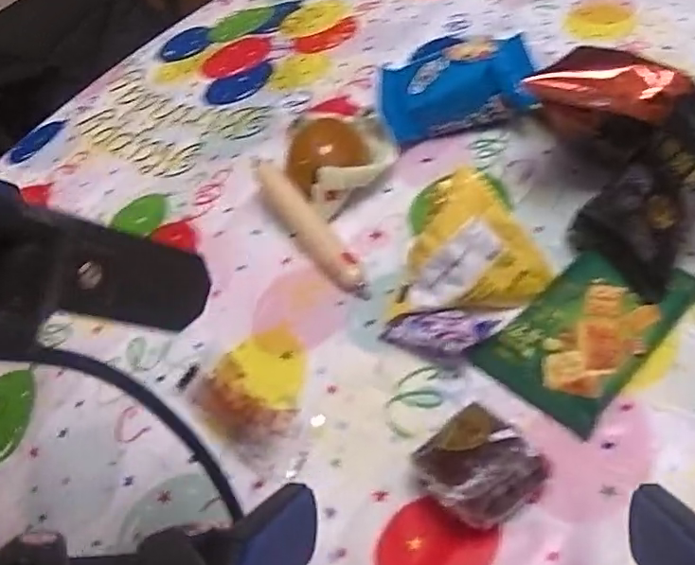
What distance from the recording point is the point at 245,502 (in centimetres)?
23.5

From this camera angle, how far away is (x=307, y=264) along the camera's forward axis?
0.305 m

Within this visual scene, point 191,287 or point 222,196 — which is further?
point 222,196

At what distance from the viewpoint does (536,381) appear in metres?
0.237

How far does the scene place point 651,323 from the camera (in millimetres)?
238

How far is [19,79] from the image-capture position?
0.564 m

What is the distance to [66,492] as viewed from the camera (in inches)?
9.89

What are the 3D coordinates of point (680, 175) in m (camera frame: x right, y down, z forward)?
(0.117, -0.040, 0.230)

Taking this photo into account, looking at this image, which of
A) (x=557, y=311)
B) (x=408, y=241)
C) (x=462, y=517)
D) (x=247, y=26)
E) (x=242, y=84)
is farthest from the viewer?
(x=247, y=26)

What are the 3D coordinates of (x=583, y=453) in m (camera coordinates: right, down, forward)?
(0.077, 0.057, 0.219)

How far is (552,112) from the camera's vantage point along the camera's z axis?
0.280 m

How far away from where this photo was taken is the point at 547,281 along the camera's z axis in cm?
26.5

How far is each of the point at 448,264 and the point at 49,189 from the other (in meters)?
0.260

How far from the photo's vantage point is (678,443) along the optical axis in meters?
0.213

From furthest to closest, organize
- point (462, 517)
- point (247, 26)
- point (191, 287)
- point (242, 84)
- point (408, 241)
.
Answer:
1. point (247, 26)
2. point (242, 84)
3. point (408, 241)
4. point (462, 517)
5. point (191, 287)

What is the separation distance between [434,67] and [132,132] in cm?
18.9

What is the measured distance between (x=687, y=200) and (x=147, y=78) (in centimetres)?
36.6

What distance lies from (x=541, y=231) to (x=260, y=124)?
17.5 cm

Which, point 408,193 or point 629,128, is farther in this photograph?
point 408,193

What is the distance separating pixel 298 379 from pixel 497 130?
0.553 ft

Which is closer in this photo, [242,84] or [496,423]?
[496,423]

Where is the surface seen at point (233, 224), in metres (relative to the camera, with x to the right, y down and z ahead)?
(-0.054, -0.027, 0.331)

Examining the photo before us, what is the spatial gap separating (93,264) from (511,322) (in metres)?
0.168
